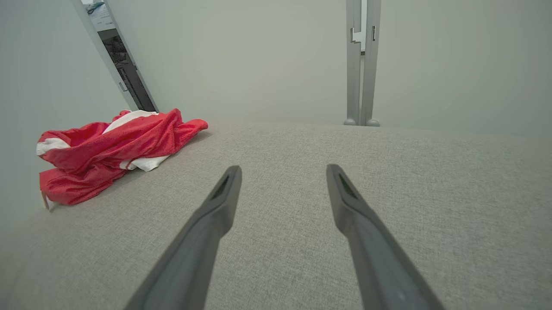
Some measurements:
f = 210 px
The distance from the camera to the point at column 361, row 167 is 281 millimeters.
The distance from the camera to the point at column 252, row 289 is 182 millimeters.
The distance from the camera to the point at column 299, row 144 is 359 millimeters.
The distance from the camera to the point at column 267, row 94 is 770 millimeters.
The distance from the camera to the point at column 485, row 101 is 505 millimeters.
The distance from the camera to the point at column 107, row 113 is 768 millimeters.
